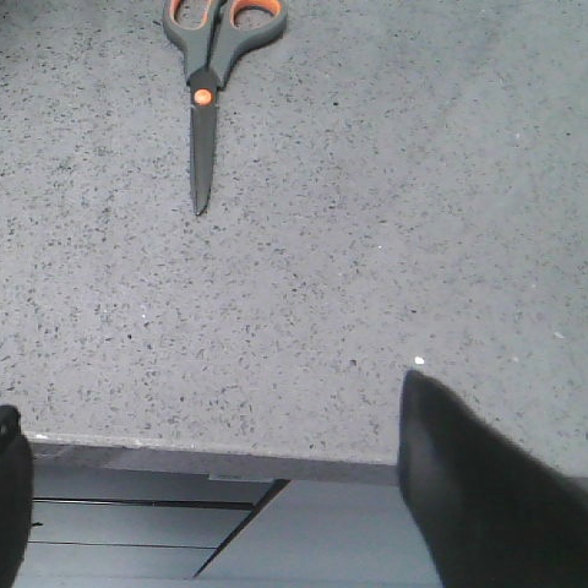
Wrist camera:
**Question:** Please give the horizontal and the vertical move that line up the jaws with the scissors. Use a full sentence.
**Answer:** The horizontal and vertical correction to target the scissors is 0.002 metres to the left and 0.075 metres up.

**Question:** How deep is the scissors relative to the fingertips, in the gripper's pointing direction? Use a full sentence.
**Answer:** Measured along the approach axis, the fingertips are short of the scissors by 0.307 metres.

